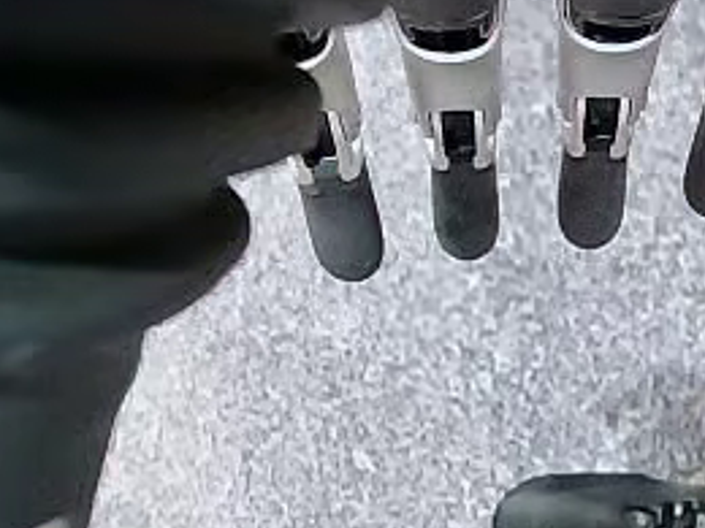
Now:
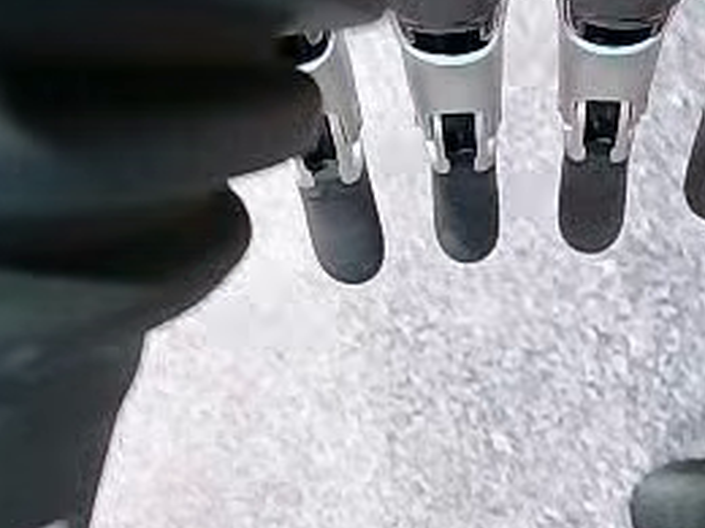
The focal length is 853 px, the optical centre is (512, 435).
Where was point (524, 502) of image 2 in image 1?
[387, 521]
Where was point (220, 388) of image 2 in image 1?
hidden
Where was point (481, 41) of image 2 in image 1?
on the gripper
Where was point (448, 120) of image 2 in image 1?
on the gripper
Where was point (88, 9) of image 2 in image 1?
on the gripper
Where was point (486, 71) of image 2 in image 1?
on the gripper
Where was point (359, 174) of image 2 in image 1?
on the gripper
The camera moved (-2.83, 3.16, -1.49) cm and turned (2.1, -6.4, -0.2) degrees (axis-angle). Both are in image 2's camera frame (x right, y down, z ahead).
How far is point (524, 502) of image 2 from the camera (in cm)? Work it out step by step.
Match in image 1: (387, 521)
Lens distortion: small
With the camera's turn undone = (387, 521) rotated by (-2.1, 6.4, 0.2) degrees = (482, 551)
Disparity in y = 551 - 502 = 49 px
Pixels from centre = 551 - 435 = 116 px
Depth = (focal length * move down - pixels from centre * move ahead) / disparity = (853 * 3.16 - 116 * (-1.49)) / 49 = (2695.48 - (-172.84)) / 49 = 2868.32 / 49 = 58.5 cm
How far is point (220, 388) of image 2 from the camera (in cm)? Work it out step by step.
Match in image 1: hidden, so can't triangulate
Depth by eye ≈ 65.5 cm
